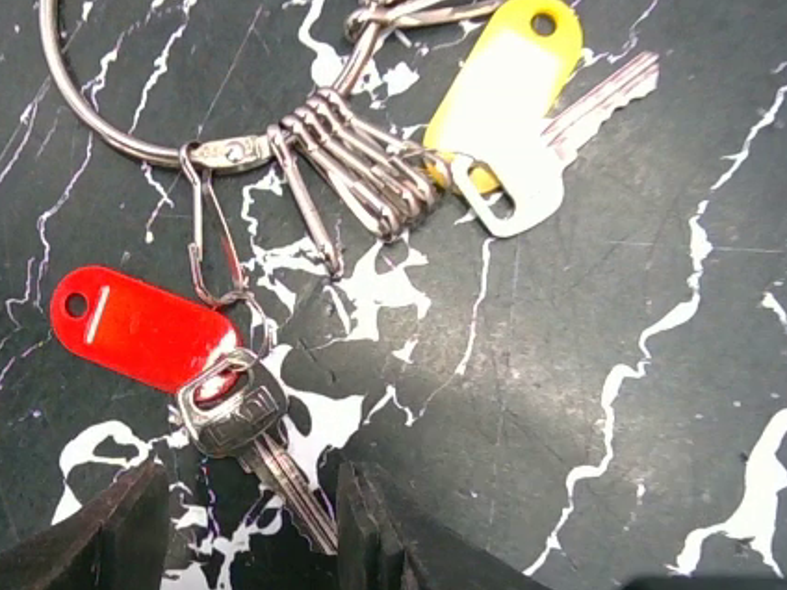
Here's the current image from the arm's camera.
Question: How long is it, the red key @ (158, 338)? A rough figure will do. Tell me briefly.
Answer: Probably 4 cm.

Question: Depth to the red key @ (158, 338), please. A rough figure will do. Tell me briefly.
Answer: About 17 cm from the camera.

Question: If I drew a straight line from the tiny yellow plastic-headed key @ (524, 56) to the red key @ (158, 338), how long would it be? A rough figure will do. Answer in a sentence.
Answer: It's about 11 cm.

Question: I need the length of the tiny yellow plastic-headed key @ (524, 56). A rough figure will do. Answer in a sentence.
Answer: It's about 4 cm long.

Question: Hey, how wide's the red key @ (158, 338)? A rough figure will do. Tell me briefly.
Answer: 2 cm

Question: Can the hand, opened 1 cm, get around the tiny yellow plastic-headed key @ (524, 56)? Write 1 for yes and 0 for no.
Answer: 0

